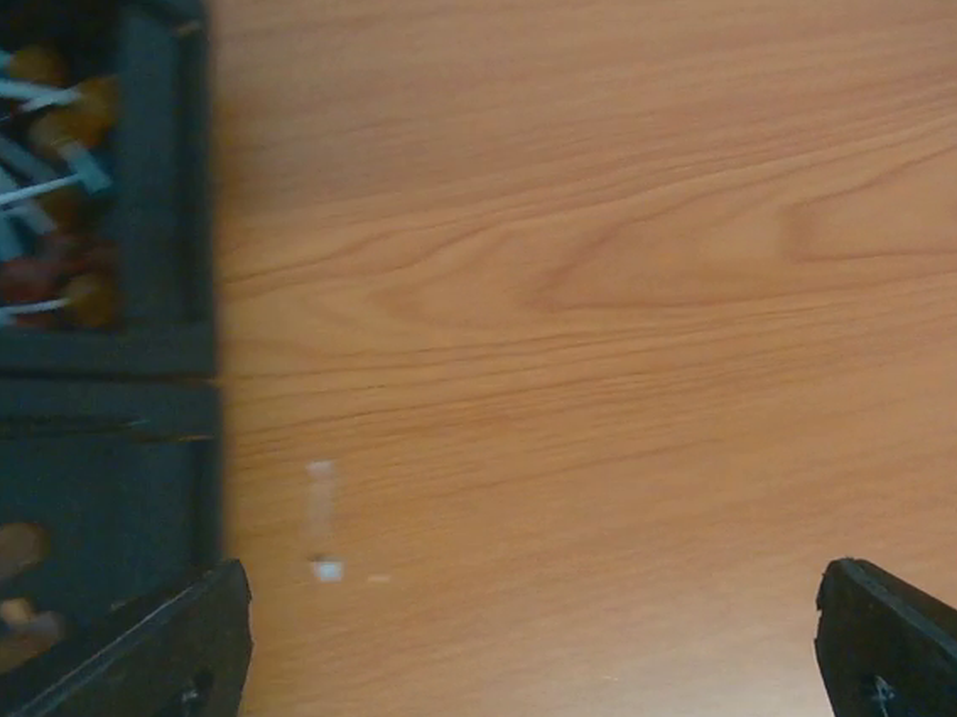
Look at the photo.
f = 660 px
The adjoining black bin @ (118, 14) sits 19.7 cm from the gripper's fingertips.
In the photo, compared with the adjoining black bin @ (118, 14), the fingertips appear lower.
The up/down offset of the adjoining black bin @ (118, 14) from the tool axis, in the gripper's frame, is 8.4 cm up.
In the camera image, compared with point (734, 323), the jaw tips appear lower.
